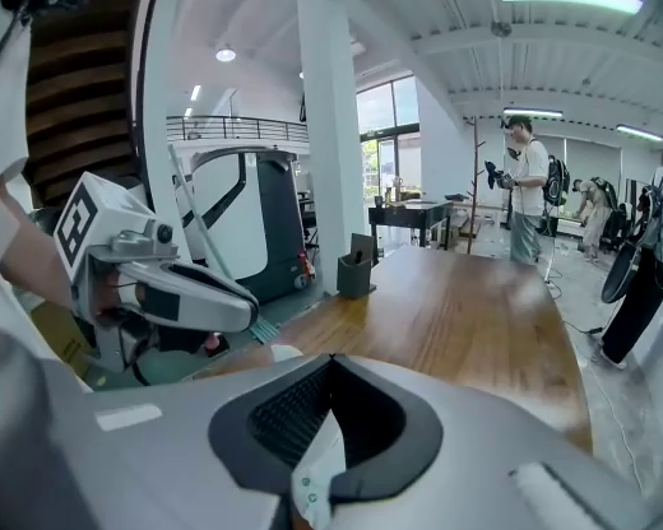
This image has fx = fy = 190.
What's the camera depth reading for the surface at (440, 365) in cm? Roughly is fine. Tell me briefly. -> Approximately 29 cm.
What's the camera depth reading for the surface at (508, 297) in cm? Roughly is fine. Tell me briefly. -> Approximately 42 cm.
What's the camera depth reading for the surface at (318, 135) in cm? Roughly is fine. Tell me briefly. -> Approximately 96 cm.
